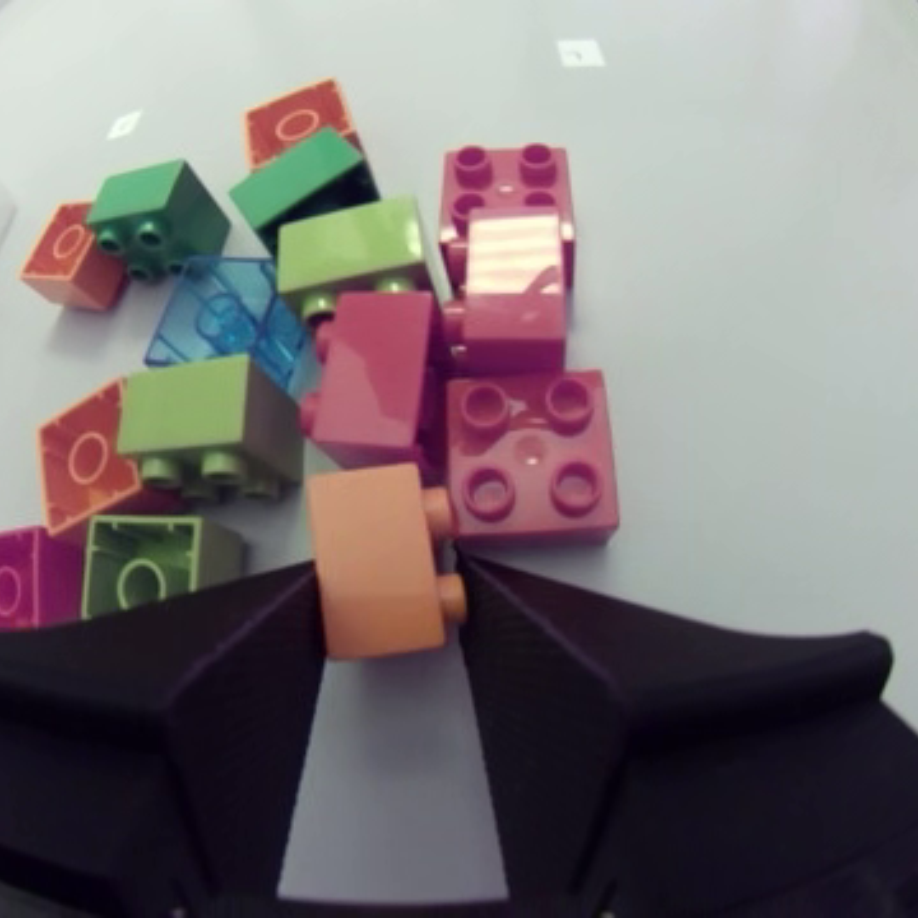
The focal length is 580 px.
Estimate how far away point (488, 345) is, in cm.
10.4
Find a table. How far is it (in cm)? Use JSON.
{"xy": [827, 383], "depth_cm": 11.2}
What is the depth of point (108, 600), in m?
0.116
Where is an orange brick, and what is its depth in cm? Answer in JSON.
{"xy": [378, 567], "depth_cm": 9.1}
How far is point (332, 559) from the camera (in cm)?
9.2
